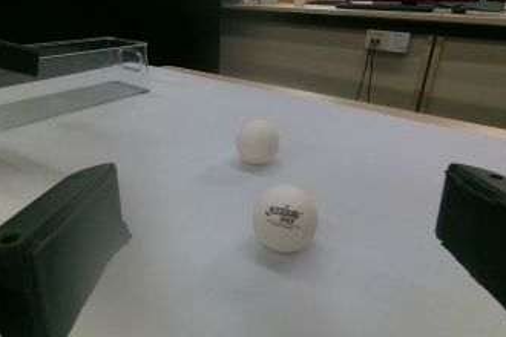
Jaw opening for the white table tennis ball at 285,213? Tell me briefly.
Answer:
Around 1.4 inches, I'd say.
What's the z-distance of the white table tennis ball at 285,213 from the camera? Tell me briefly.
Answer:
Somewhere near 7.3 inches.
